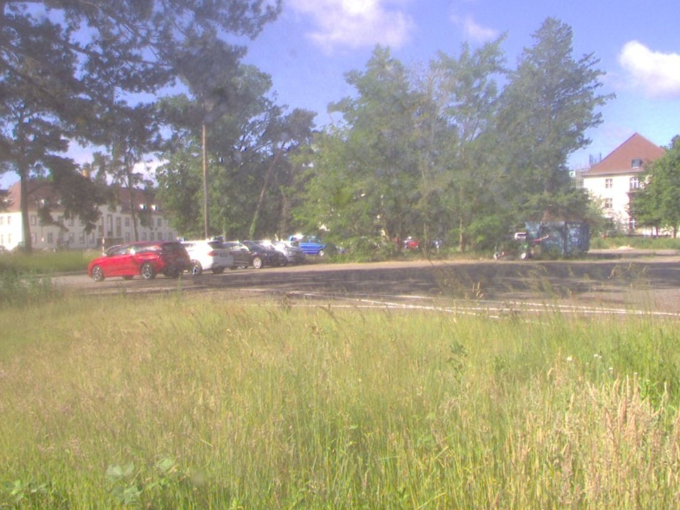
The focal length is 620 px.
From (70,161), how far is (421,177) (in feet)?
81.0

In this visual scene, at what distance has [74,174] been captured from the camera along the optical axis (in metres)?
41.8

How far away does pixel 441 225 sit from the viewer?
30.9 m

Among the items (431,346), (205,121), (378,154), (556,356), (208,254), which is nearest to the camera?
(556,356)

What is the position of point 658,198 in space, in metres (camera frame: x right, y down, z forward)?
(40.40, -6.99, 82.71)

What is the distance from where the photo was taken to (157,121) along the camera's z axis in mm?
17473

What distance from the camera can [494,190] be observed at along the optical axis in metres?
27.8

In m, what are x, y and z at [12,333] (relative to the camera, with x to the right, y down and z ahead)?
(-4.03, 0.93, 7.33)

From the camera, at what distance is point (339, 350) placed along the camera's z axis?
5840 mm

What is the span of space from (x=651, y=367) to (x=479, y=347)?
1.11 meters

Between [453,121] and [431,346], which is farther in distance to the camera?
[453,121]

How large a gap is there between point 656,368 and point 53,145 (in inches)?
1699

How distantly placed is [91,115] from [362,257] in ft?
53.5

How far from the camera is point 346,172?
31226 millimetres

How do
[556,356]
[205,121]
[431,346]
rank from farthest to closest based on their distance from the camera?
[205,121]
[431,346]
[556,356]

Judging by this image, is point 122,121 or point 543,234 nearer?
point 122,121

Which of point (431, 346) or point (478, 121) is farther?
point (478, 121)

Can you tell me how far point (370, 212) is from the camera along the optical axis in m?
32.4

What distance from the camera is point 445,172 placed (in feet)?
108

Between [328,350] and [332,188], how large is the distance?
28347 millimetres

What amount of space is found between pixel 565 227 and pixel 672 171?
50.3 meters

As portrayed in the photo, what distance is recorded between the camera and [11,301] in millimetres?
10455

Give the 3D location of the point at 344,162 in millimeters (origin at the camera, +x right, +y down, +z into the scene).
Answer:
(154, -4576, 32114)
